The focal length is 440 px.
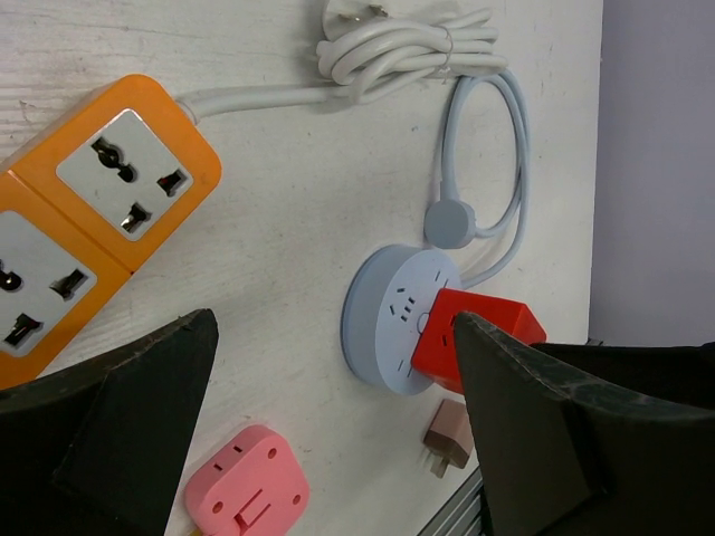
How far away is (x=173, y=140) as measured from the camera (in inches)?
6.28

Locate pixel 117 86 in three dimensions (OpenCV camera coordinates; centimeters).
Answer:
(-7.7, -6.2, 14.5)

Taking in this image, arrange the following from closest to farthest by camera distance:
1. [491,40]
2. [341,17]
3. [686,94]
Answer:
[341,17] → [491,40] → [686,94]

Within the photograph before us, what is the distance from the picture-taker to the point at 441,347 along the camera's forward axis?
0.922ft

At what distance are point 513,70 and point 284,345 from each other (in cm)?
33.1

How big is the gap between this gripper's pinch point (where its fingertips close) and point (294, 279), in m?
0.103

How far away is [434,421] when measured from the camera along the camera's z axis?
37.4 cm

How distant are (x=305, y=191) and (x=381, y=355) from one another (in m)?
0.108

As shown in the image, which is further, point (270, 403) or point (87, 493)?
point (270, 403)

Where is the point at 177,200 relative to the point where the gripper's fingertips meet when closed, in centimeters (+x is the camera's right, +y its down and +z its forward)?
(-5.9, -4.4, 1.5)

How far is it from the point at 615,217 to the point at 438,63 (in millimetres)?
509

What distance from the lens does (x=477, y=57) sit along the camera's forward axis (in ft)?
0.952

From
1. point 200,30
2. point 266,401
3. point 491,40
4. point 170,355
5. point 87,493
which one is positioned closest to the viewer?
point 87,493

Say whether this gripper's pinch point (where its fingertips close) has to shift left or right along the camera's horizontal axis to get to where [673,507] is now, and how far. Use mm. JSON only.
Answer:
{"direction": "right", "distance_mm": 45}

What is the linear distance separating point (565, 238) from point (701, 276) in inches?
8.70

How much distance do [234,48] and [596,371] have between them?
0.236 meters

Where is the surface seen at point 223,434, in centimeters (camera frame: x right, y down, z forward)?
(-6.5, 8.5, 22.9)

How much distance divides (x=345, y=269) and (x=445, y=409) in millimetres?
177

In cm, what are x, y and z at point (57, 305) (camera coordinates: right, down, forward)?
(-9.5, 1.1, 14.1)

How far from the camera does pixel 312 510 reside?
28.4cm

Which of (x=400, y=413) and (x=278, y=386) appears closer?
(x=278, y=386)

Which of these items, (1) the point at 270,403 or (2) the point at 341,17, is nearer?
(2) the point at 341,17

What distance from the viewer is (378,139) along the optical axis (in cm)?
28.3

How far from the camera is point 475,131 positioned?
366mm

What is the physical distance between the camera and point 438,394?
37.8cm

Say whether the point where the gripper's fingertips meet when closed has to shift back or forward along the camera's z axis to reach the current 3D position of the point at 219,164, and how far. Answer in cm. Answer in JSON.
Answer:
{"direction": "forward", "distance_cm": 2.4}

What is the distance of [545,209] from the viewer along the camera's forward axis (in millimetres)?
494
